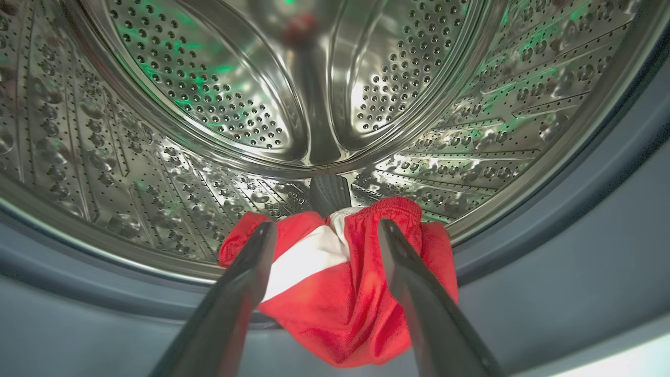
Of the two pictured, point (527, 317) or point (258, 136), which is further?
point (258, 136)

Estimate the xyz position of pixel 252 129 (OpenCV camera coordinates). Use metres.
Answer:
(-0.118, -0.078, 0.381)

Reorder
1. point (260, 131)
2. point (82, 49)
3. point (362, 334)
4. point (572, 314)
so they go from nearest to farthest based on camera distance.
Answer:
point (572, 314)
point (362, 334)
point (82, 49)
point (260, 131)

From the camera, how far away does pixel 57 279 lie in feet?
0.42

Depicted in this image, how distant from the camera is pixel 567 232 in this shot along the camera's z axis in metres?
0.12

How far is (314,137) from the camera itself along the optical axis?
38.8cm

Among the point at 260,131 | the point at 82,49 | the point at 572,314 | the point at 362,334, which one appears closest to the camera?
the point at 572,314

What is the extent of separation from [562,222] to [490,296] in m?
0.05

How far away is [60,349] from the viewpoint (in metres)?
0.11

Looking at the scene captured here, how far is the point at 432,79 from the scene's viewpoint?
1.130 feet

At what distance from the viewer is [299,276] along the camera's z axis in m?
0.17

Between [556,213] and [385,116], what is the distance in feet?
0.91

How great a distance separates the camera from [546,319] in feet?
0.38

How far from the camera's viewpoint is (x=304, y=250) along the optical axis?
17.6 centimetres

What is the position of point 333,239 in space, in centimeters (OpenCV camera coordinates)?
(0.1, 4.1, 18.1)

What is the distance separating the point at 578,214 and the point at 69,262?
0.889 feet

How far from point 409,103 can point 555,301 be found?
308 mm

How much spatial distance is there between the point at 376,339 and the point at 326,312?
0.107 feet

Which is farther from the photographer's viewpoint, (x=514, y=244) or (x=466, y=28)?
(x=466, y=28)

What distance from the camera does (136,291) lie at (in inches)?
6.29

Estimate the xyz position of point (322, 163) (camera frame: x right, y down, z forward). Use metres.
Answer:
(-0.015, -0.030, 0.410)

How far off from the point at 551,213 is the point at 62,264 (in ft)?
0.87
